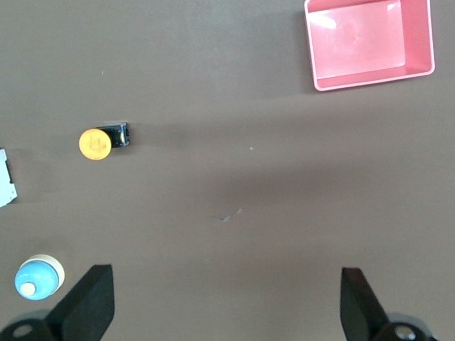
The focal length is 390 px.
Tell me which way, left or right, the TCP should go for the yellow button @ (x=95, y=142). left
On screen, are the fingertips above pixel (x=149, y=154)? no
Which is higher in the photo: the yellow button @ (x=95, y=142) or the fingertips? the yellow button @ (x=95, y=142)
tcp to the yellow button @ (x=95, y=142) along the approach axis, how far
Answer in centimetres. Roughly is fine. 31
